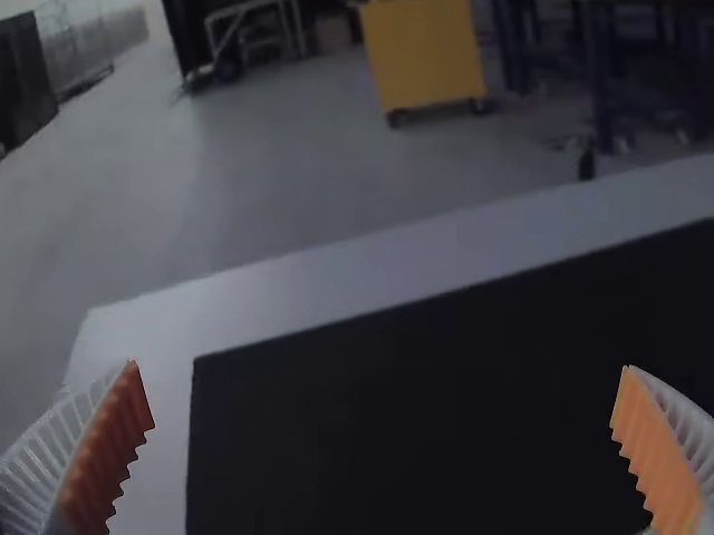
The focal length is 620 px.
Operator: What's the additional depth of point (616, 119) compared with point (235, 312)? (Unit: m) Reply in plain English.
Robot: Just about 2.44 m.
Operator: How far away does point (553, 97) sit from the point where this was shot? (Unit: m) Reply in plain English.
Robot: Maybe 3.79 m.
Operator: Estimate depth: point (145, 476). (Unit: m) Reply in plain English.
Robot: Roughly 0.62 m.
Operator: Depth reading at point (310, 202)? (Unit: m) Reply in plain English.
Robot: Depth: 2.91 m.
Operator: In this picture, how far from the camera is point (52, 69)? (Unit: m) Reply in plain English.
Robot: That's 4.51 m.
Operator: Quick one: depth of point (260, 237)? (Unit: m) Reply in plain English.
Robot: 2.67 m from the camera.
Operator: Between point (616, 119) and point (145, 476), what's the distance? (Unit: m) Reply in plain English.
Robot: I'd say 3.38 m.
